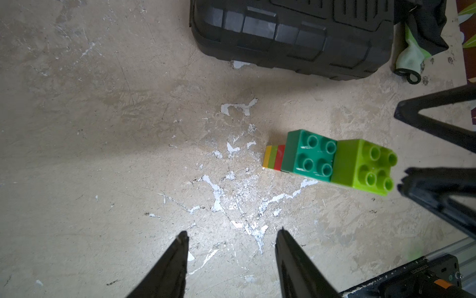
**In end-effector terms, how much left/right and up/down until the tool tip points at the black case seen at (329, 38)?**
11 cm to the right; 11 cm up

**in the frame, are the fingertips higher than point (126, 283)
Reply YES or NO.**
YES

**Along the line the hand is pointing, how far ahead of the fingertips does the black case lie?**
17 cm

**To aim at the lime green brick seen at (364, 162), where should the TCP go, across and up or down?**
9 cm to the right; 3 cm up

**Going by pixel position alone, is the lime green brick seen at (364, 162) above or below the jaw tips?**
above

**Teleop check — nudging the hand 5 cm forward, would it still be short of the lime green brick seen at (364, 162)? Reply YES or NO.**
NO

